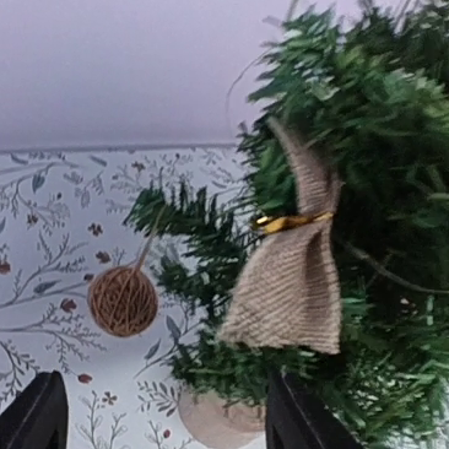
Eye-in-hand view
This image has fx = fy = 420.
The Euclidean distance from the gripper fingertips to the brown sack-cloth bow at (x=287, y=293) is 5 cm.
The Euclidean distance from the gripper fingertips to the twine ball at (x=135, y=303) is 21 cm.
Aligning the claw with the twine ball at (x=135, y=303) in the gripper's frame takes 2 cm to the left and 12 cm down.
